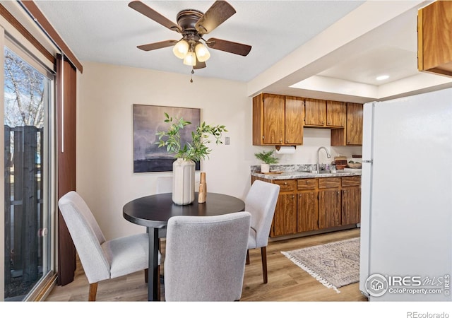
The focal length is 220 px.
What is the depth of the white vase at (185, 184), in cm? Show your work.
Edges: (184, 158), (183, 205)
Real size ≈ 38.9 cm
Size in the image = √((184 − 183)² + (205 − 158)²) = 47 px
Distance = focal length × real size / size in the image = 220 × 38.9 / 47 = 182.1 cm
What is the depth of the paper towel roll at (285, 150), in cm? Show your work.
Edges: (275, 150), (295, 150)
Real size ≈ 32.8 cm
Size in the image = 295 − 275 = 20 px
Distance = focal length × real size / size in the image = 220 × 32.8 / 20 = 360.8 cm
